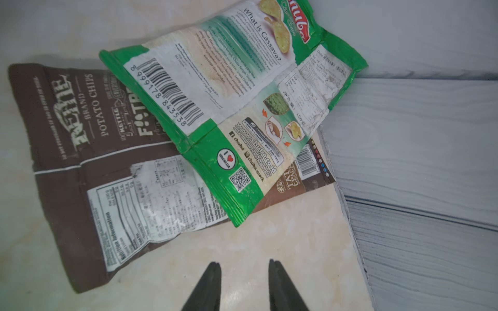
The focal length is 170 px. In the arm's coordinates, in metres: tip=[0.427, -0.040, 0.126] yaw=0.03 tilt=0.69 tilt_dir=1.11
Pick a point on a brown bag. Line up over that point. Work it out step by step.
Brown bag: pixel (108, 161)
Spot straight below the gripper: (210, 226)
Error right in the image ≈ -0.092 m
Error up in the image ≈ 0.060 m
Image right, in the arm's axes = (cos(yaw), sin(yaw)) = (cos(0.03), sin(0.03)) = (1.000, 0.030)
Image up, in the arm's axes = (-sin(yaw), cos(yaw)) = (-0.030, 1.000)
Move = error right * image right + error up * image up = -0.092 * (1.000, 0.030) + 0.060 * (-0.030, 1.000) = (-0.094, 0.057) m
Target = tip + move = (0.427, -0.040) + (-0.094, 0.057) = (0.333, 0.017) m
Distance to move = sqrt((-0.094)^2 + 0.057^2) = 0.110 m
Already lined up (within 0.02 m)? 0.110 >= 0.02, so no
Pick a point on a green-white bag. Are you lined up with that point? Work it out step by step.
Green-white bag: pixel (242, 108)
Spot straight below the gripper: (210, 226)
Error right in the image ≈ 0.028 m
Error up in the image ≈ 0.125 m
Image right, in the arm's axes = (cos(yaw), sin(yaw)) = (cos(0.03), sin(0.03)) = (1.000, 0.030)
Image up, in the arm's axes = (-sin(yaw), cos(yaw)) = (-0.030, 1.000)
Move = error right * image right + error up * image up = 0.028 * (1.000, 0.030) + 0.125 * (-0.030, 1.000) = (0.024, 0.126) m
Target = tip + move = (0.427, -0.040) + (0.024, 0.126) = (0.451, 0.086) m
Distance to move = sqrt(0.024^2 + 0.126^2) = 0.128 m
Lined up (within 0.02 m)? 0.128 >= 0.02, so no
